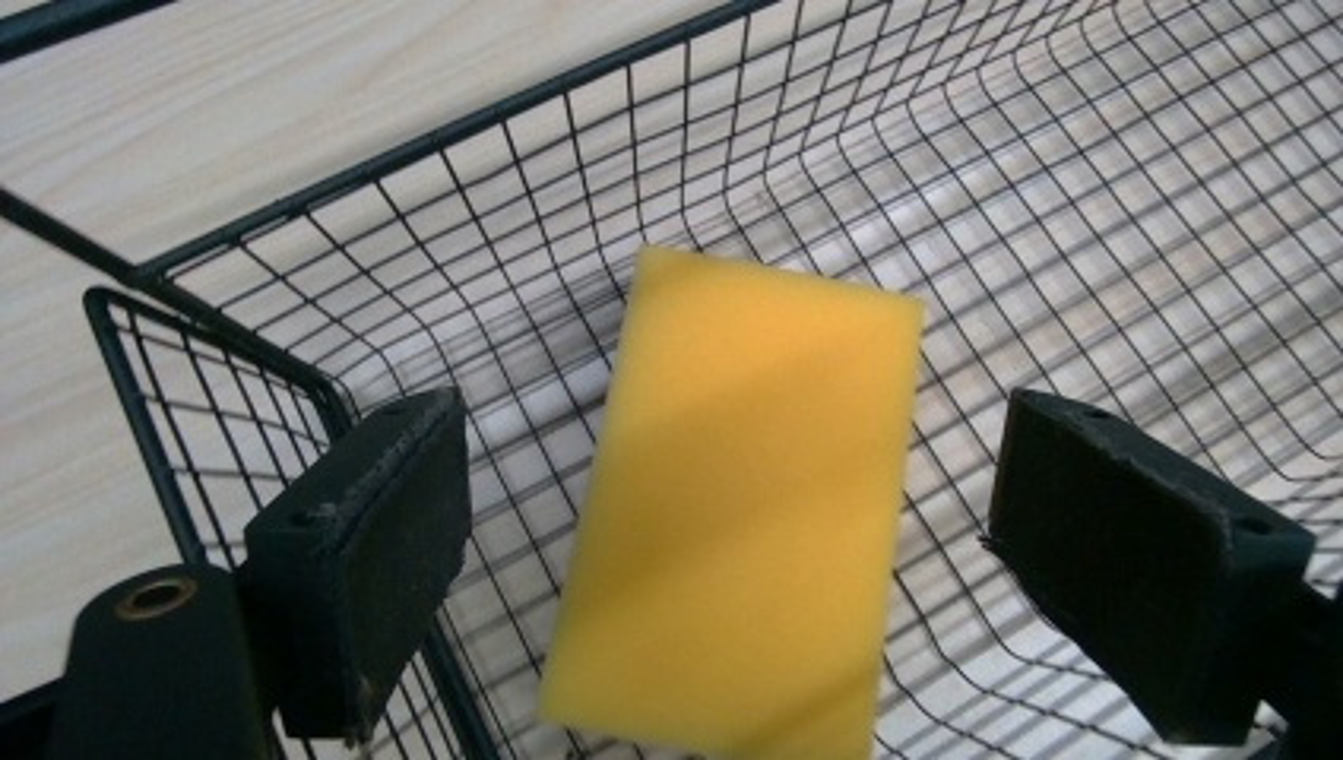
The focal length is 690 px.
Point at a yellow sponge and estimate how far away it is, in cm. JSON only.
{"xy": [714, 650], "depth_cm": 14.1}
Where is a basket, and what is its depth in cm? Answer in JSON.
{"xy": [1043, 163], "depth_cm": 20.7}
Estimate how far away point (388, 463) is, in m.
0.074
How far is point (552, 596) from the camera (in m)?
0.175
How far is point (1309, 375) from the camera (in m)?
0.193
